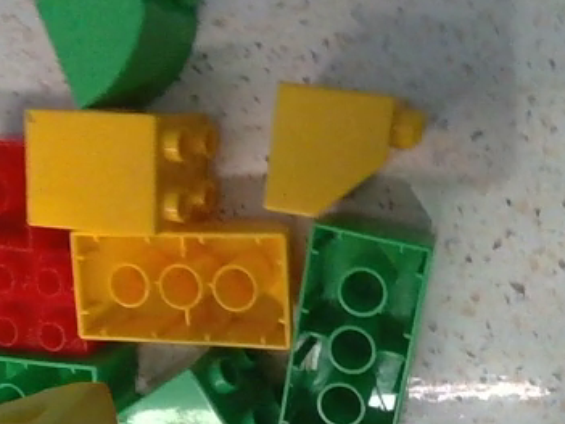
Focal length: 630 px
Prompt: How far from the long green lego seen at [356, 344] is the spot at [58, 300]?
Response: 9 centimeters

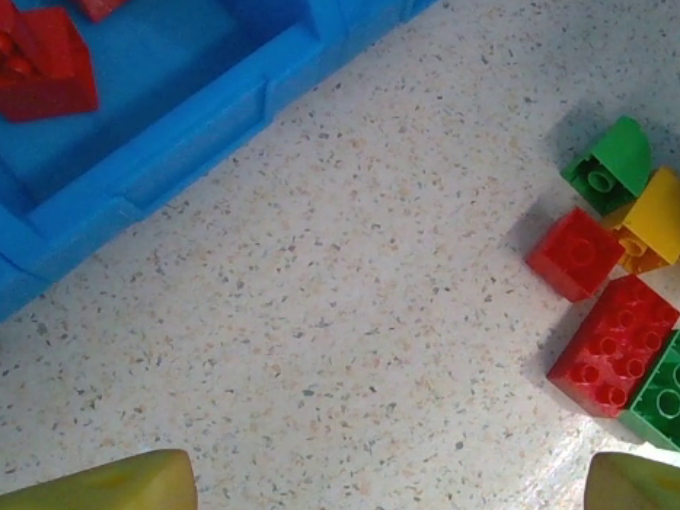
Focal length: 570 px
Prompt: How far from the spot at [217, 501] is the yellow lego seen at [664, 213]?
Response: 24 centimeters

